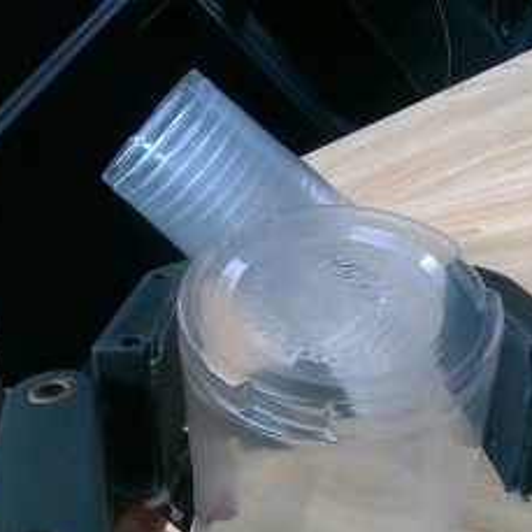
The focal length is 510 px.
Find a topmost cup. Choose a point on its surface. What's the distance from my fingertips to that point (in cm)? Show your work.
Where the fingertips would meet: at (311, 307), depth: about 11.2 cm
Topmost cup: at (200, 170), depth: about 16.6 cm
Ahead = object depth - fingertip depth = 16.6 - 11.2 = 5.4 cm
Right of the fingertips: about -3.2 cm
Down from the fingertips: about -4.2 cm
Total distance = sqrt(ahead^2 + right^2 + down^2) = sqrt(5.4^2 + (-3.2)^2 + (-4.2)^2) = 7.6 cm
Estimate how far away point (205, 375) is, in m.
0.077
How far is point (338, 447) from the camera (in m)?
0.071
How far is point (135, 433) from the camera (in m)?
0.077
